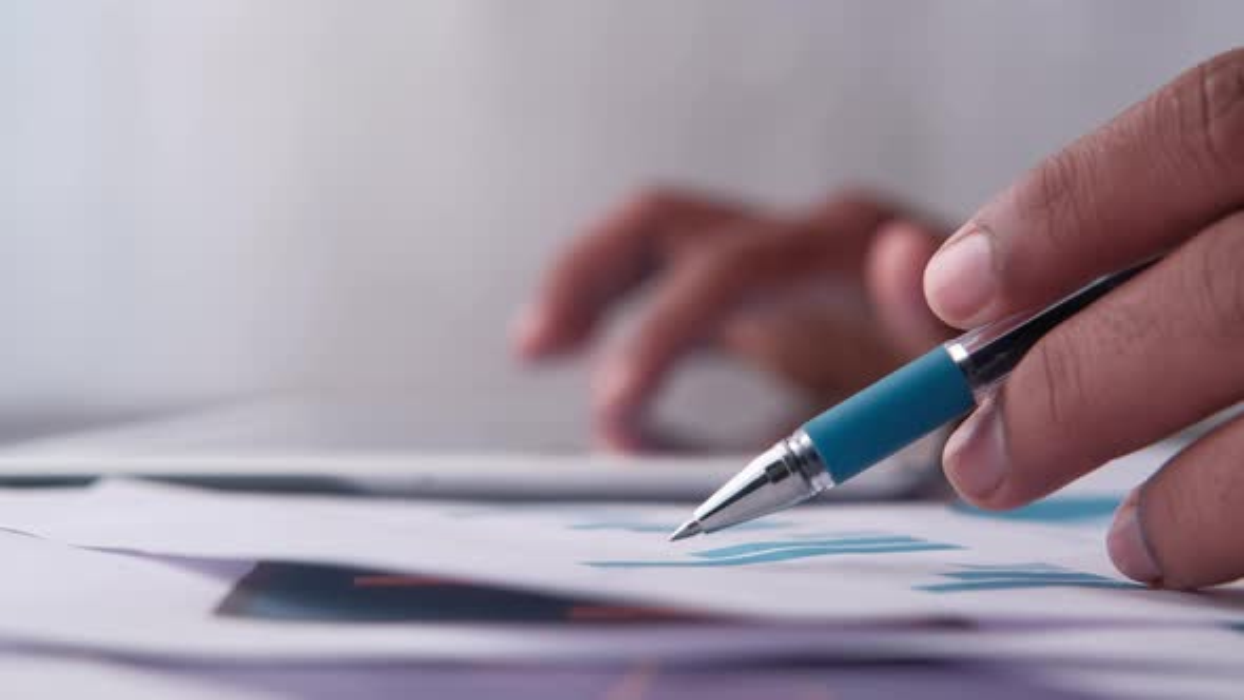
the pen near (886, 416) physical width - 1 cm
